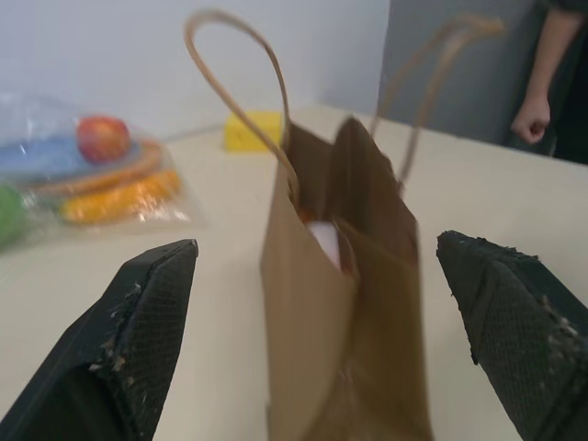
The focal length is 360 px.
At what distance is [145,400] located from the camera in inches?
2.67

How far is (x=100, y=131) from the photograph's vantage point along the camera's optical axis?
46.7 centimetres

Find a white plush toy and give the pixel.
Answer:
[323,242]

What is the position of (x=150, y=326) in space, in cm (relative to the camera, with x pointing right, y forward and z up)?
(-2.8, 6.9, -2.0)

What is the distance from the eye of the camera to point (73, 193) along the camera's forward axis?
41.6 cm

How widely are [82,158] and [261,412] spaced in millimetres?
398

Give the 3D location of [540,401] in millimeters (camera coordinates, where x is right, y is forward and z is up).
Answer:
(45, 65, -32)

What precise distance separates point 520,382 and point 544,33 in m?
1.114

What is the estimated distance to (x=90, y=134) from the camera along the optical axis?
46.4 cm

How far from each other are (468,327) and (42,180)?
472 millimetres

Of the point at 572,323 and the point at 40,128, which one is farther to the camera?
the point at 40,128

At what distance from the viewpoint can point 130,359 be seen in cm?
6.2

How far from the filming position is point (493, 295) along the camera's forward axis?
0.249ft

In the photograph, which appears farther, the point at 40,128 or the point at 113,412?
the point at 40,128

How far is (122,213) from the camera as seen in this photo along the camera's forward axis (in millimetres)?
425

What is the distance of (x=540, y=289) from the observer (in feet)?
0.217
